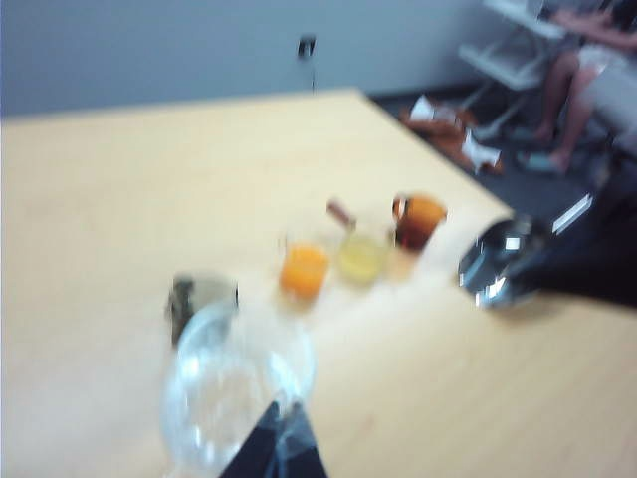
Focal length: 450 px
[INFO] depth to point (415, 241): 60.8 cm
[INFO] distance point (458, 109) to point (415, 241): 270.3 cm
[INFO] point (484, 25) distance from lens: 293.4 cm
